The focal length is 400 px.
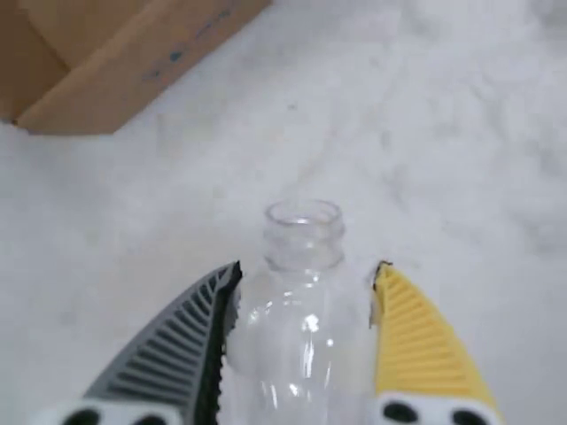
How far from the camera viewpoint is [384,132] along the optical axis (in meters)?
0.165

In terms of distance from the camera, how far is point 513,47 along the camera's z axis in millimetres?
156

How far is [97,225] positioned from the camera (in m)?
0.180

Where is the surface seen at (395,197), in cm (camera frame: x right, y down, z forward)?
(4.7, -0.7, 16.8)

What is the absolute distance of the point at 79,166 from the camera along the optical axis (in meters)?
0.177

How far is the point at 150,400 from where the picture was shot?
76 mm

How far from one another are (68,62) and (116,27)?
0.082ft

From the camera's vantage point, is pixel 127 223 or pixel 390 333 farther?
pixel 127 223

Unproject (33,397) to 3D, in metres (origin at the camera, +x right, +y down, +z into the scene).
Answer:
(-0.124, 0.091, 0.196)

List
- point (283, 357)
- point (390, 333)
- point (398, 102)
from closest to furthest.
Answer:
1. point (390, 333)
2. point (283, 357)
3. point (398, 102)

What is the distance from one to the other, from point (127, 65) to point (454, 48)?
12.2 cm

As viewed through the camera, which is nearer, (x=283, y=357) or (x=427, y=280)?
(x=283, y=357)

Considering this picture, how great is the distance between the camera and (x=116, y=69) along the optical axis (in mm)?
128

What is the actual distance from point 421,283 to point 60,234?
162mm

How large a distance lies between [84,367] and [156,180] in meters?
0.097

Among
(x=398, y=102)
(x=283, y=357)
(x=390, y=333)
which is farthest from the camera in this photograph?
(x=398, y=102)

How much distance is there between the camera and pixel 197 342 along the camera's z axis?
0.093 m

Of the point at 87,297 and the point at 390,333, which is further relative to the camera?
the point at 87,297

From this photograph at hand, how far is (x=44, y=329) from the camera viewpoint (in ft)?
0.622

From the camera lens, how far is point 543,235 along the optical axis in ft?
0.547

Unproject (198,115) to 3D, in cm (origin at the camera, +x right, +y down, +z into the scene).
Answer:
(-3.6, -4.1, 16.9)

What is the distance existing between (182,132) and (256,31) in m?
0.051

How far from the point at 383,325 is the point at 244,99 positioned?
0.108 meters
